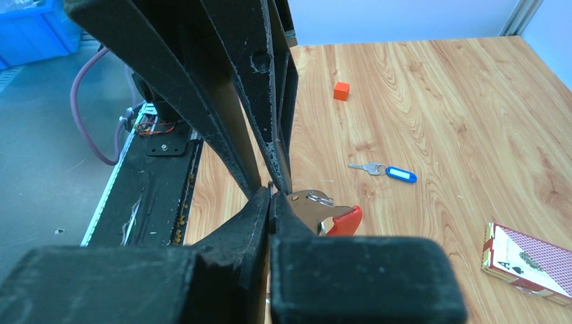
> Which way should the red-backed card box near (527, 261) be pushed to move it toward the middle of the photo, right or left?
left
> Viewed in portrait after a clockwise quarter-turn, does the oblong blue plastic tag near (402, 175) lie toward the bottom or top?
bottom
